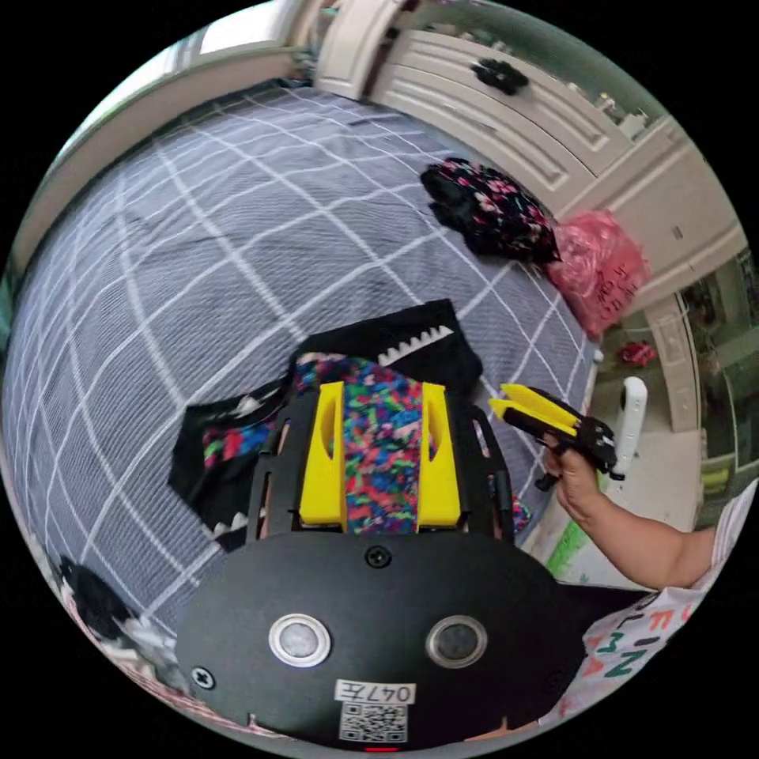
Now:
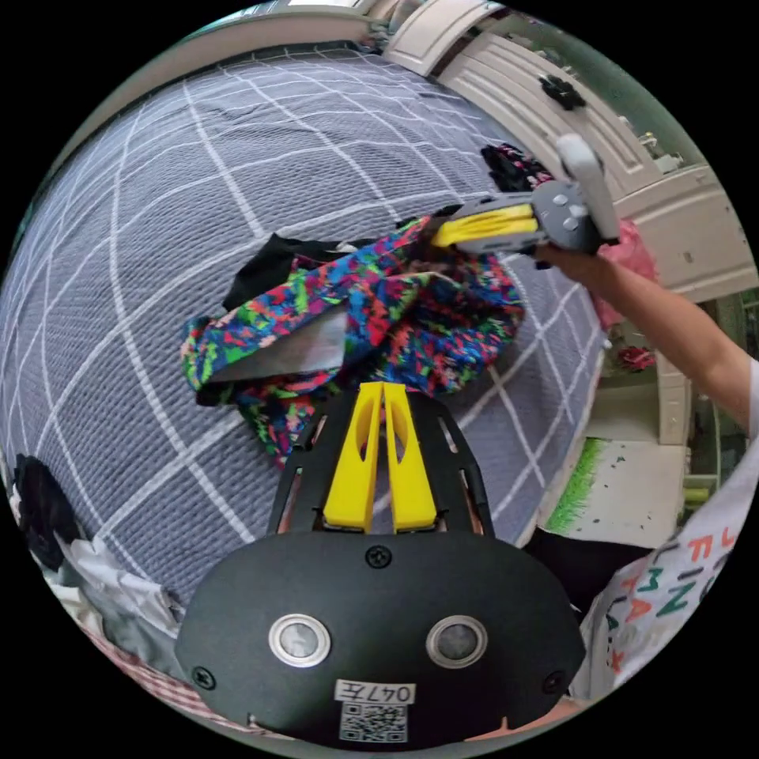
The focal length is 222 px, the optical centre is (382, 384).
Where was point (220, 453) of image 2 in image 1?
[206, 575]
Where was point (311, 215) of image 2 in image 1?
[217, 367]
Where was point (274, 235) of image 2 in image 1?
[189, 405]
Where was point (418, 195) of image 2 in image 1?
[328, 289]
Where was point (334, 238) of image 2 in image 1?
[239, 391]
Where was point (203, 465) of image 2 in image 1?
[199, 581]
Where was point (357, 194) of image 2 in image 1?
[257, 321]
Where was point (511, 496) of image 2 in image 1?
hidden
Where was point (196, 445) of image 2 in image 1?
[190, 570]
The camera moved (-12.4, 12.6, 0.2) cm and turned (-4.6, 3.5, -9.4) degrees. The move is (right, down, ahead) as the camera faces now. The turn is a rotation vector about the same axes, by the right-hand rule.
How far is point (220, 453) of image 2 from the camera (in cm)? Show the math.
Match in image 1: (206, 575)
Lens distortion: too large to triangulate
Estimated depth ≈ 15.7 cm
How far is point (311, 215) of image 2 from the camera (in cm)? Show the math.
Match in image 1: (217, 367)
Lens distortion: too large to triangulate
Estimated depth ≈ 20.7 cm
